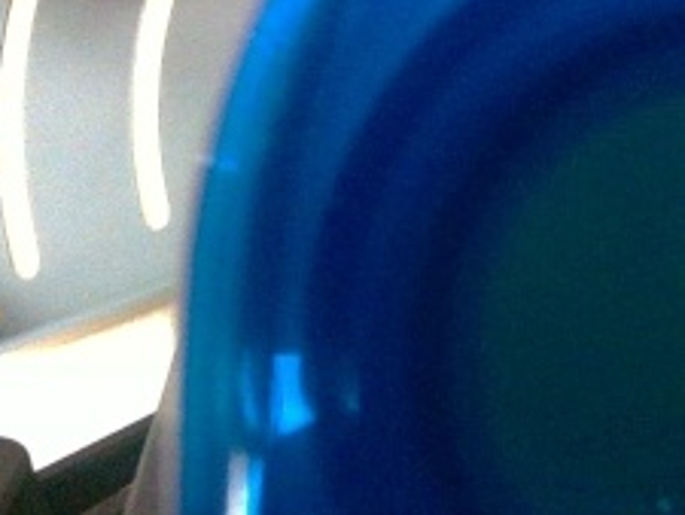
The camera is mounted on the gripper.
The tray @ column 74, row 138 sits 21 centimeters from the camera.
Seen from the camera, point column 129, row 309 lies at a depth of 20 centimeters.
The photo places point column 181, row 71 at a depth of 21 centimeters.
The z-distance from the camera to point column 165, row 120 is 21 centimeters.
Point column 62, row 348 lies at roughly 21 centimeters from the camera.
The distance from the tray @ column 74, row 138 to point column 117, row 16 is 4 centimeters.
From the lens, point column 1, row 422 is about 21 centimeters away.
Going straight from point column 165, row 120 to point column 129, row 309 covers 6 centimeters.
